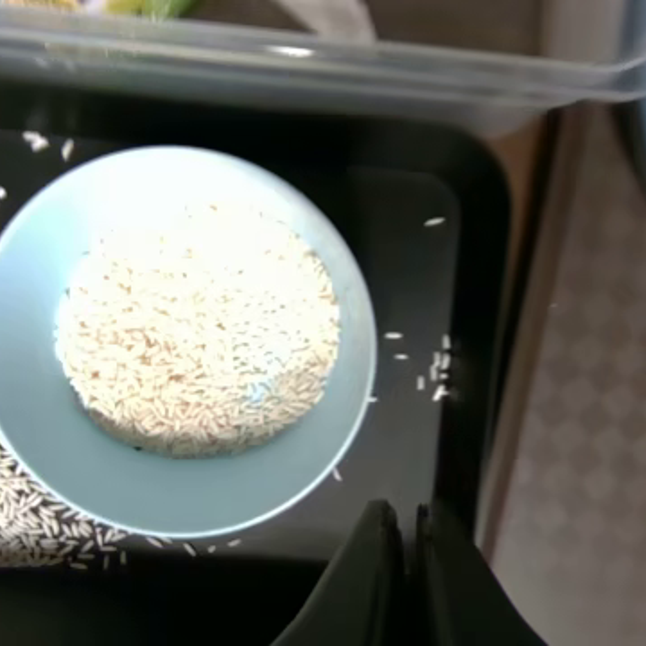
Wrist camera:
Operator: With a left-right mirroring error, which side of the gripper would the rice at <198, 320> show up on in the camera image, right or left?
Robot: right
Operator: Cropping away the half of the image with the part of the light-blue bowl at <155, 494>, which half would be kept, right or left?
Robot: right
